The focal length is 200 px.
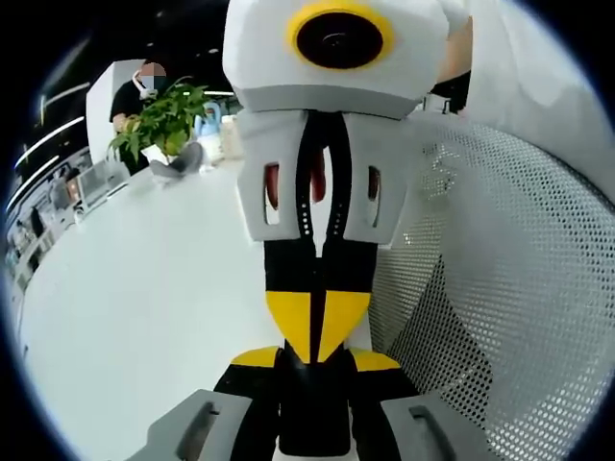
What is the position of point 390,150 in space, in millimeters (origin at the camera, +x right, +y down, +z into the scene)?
(29, -40, 73)

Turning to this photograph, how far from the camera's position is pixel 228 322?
143 mm

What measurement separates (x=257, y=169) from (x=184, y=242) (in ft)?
0.71

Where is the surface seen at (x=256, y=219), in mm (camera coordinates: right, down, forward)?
(-25, -12, 76)

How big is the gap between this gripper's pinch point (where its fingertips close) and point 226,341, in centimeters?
7.0

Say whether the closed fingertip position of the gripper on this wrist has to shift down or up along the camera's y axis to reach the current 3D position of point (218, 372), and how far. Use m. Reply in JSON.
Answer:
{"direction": "down", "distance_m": 0.035}

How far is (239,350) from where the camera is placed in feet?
0.41

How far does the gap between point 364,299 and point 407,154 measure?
65 millimetres

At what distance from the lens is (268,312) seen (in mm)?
153

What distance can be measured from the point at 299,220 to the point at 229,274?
0.14 meters

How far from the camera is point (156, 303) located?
14.9cm

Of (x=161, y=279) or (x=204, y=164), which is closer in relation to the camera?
(x=161, y=279)

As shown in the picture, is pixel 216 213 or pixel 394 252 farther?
pixel 216 213

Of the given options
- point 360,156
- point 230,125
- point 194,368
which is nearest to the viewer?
point 360,156

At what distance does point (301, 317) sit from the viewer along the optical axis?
84mm

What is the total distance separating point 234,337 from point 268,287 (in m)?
0.08

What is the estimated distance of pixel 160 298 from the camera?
154 millimetres

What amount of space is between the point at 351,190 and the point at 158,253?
10.39 inches

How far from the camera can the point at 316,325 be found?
9.1cm

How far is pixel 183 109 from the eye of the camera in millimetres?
384

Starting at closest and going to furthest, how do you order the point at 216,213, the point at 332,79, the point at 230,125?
the point at 332,79
the point at 216,213
the point at 230,125

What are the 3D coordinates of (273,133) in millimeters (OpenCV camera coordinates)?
(-18, -45, 68)

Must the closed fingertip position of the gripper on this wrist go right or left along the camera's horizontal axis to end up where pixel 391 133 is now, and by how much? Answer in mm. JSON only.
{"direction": "right", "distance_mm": 32}

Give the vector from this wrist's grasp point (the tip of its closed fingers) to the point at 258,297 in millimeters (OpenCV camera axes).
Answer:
(-50, -10, 40)

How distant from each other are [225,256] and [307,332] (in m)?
0.15

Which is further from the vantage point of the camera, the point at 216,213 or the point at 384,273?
the point at 216,213

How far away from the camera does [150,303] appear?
0.15 metres
